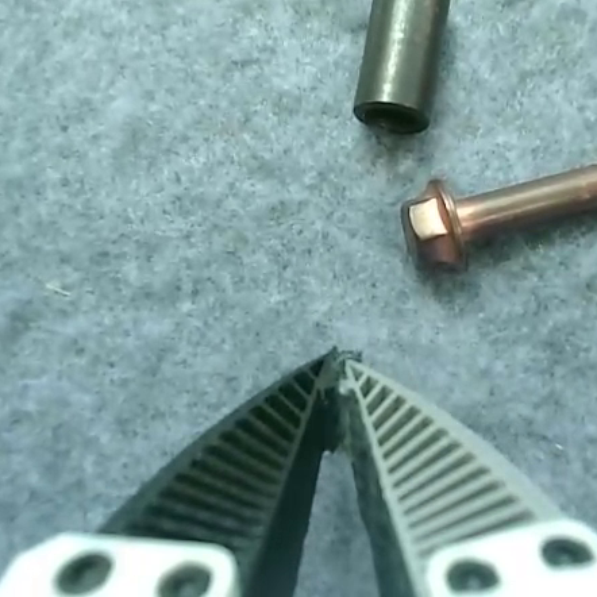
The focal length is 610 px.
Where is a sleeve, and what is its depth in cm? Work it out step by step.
Position in the image: (403, 45)
Edges: (366, 39), (439, 52)
Size in pixels = sqrt((439 - 366)**2 + (52 - 39)**2) = 74 px
Actual size ~ 1.7 cm
Depth = focal length * actual size / size in pixels = 610 * 1.7 / 74 = 14.0 cm
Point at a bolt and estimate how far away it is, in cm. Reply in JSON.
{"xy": [558, 197], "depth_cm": 13.3}
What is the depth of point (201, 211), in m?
0.145
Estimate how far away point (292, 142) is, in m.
0.146
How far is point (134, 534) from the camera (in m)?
0.080
